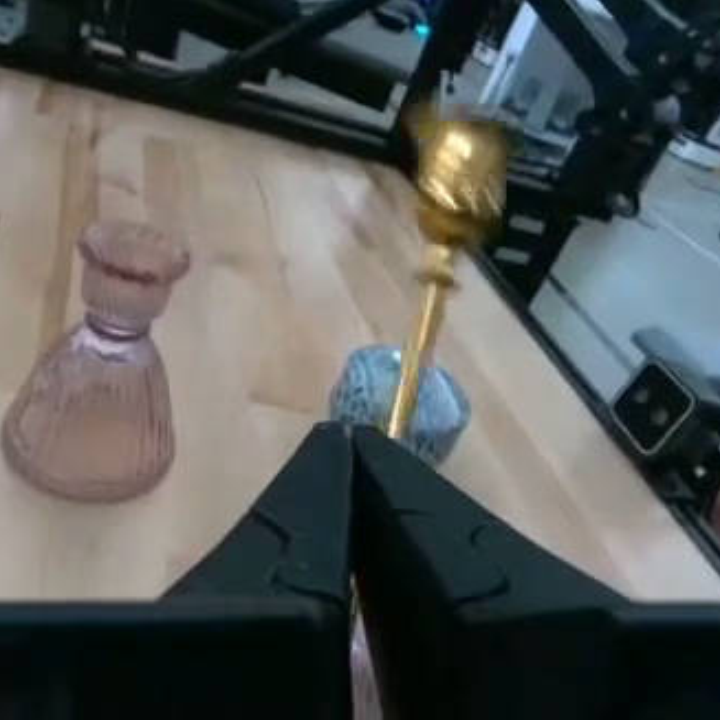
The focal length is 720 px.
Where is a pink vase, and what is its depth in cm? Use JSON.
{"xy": [95, 371], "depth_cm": 27.3}
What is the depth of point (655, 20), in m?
0.71
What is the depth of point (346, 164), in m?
0.73
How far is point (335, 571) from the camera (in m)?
0.06
